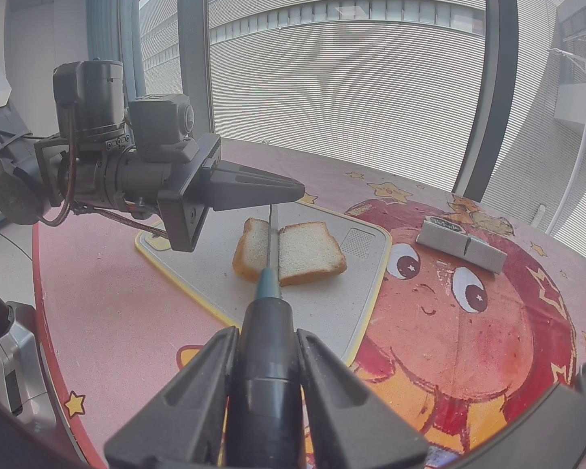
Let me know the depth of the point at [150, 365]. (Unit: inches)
4.3 in from the camera.
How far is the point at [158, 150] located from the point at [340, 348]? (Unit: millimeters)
Roughly 184 mm in a straight line.
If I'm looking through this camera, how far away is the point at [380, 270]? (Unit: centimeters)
Maybe 20.2 cm.
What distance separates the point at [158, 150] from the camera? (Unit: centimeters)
Close to 11.9 cm.
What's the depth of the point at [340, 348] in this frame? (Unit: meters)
Around 0.135 m.
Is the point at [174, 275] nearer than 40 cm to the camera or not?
Yes.
